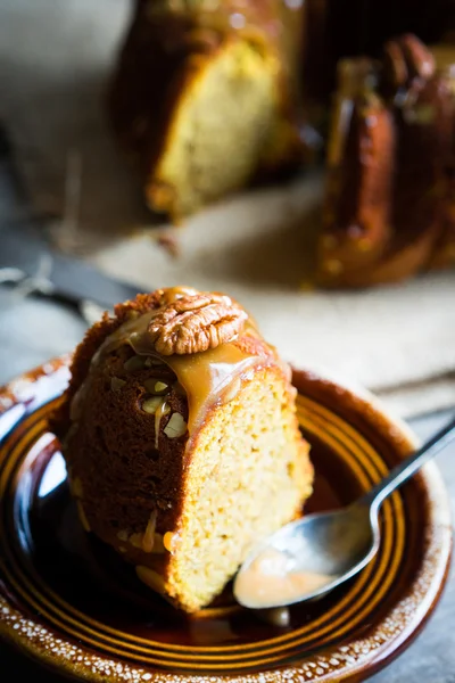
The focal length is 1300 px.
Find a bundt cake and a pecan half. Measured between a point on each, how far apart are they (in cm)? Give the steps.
Bundt cake: pixel (182, 439), depth ≈ 34.8 cm
Pecan half: pixel (196, 323), depth ≈ 34.9 cm
Offset in the image plane ≈ 3.1 cm
Depth offset = 34.9 − 34.8 = 0.1 cm
Total distance = √(offset in the image plane² + depth offset²) = √(3.1² + 0.1²) = 3.1 cm
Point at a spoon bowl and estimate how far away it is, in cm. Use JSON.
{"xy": [309, 557], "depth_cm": 38.4}
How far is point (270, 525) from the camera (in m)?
0.390
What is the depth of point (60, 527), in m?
0.386
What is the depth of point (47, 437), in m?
0.403
